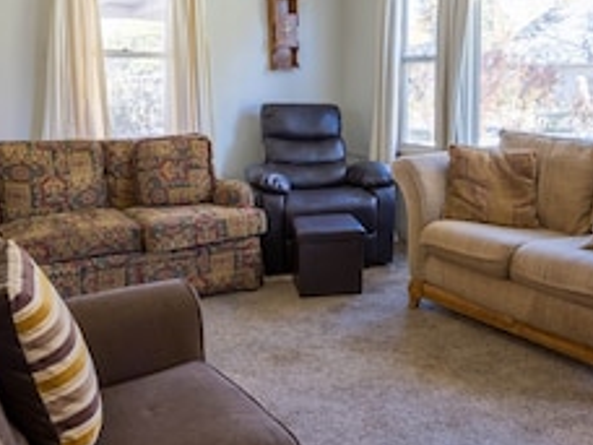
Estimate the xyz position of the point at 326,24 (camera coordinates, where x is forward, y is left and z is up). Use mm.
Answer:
(5254, -237, 1557)

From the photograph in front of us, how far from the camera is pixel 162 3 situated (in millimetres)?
4527

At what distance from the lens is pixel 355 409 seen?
2623mm

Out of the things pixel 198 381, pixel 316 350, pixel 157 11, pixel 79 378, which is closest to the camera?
pixel 79 378

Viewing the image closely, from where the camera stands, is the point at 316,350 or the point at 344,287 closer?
the point at 316,350

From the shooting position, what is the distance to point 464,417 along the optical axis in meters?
2.56

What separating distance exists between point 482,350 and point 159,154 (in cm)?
216

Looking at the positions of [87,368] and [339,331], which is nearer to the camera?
[87,368]

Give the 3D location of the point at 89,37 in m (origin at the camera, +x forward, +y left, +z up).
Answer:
(4.21, 1.27, 1.15)

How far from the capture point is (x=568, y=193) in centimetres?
338

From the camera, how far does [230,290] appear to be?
3.99m

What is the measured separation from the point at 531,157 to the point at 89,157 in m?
2.48

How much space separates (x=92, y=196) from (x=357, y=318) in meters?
1.68

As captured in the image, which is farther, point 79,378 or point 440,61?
point 440,61

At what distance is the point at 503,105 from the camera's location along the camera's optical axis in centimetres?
437

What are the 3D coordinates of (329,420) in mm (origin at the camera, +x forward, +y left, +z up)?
(2550, -119, -675)

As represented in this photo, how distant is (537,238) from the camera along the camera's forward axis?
3.18 meters

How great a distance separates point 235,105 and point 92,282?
6.03 ft

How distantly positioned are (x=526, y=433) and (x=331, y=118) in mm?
2986

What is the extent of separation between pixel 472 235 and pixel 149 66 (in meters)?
2.49

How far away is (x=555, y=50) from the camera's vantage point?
3984 millimetres

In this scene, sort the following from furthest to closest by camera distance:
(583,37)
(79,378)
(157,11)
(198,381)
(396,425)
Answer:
(157,11) > (583,37) > (396,425) > (198,381) > (79,378)

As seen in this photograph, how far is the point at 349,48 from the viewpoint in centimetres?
533
